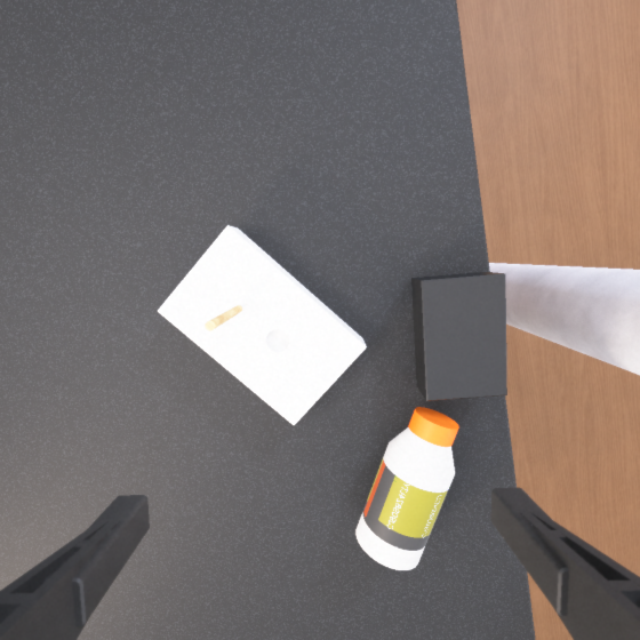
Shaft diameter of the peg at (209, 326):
0.005 m
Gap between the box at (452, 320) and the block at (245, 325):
0.036 m
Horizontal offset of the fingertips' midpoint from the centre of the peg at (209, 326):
0.072 m
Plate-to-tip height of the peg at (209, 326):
0.064 m
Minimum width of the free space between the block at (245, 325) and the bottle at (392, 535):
0.055 m
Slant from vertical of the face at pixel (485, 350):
90°
